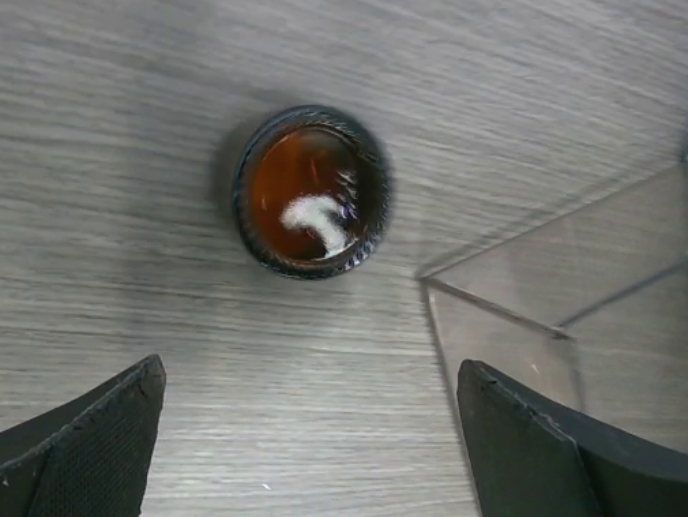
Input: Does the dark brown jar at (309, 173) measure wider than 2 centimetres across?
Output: Yes
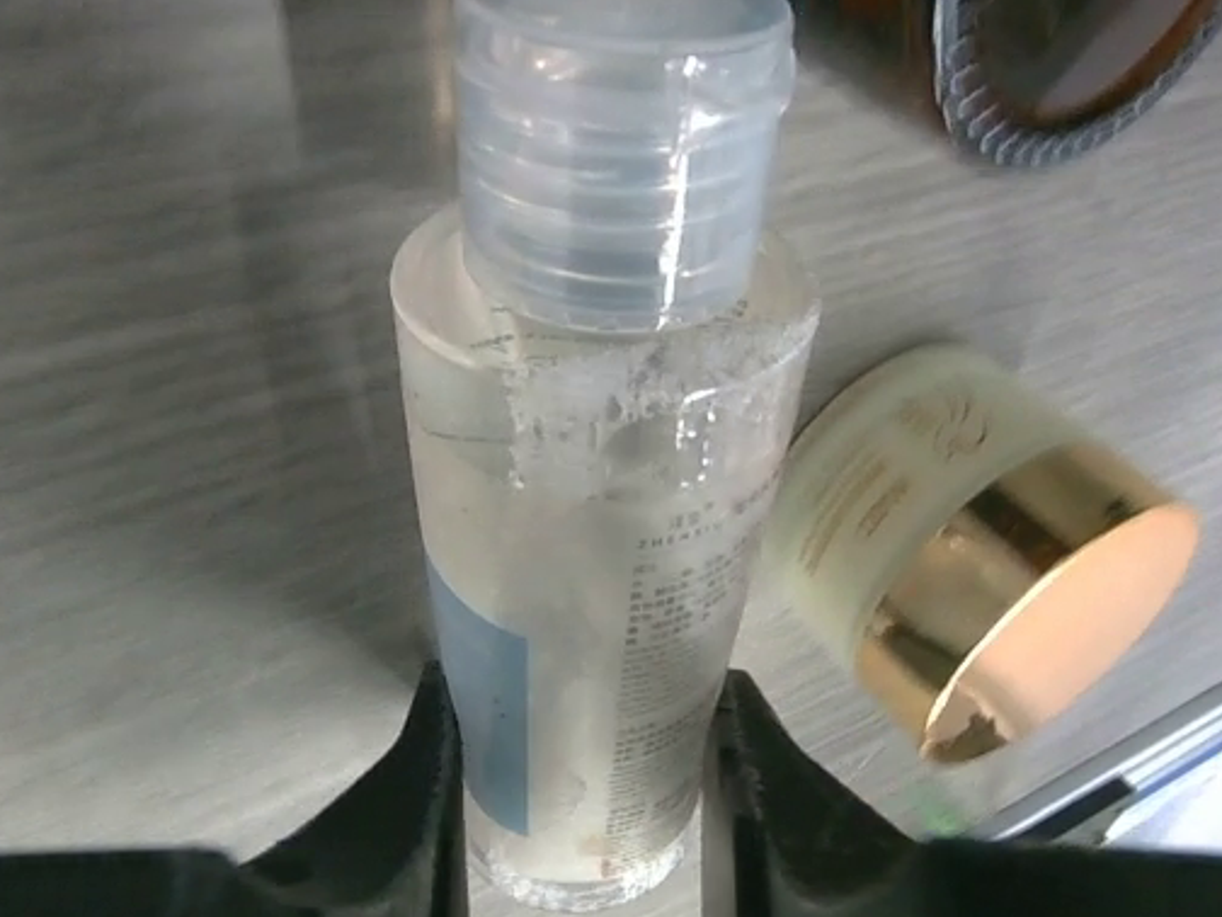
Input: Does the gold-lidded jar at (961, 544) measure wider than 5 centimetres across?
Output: Yes
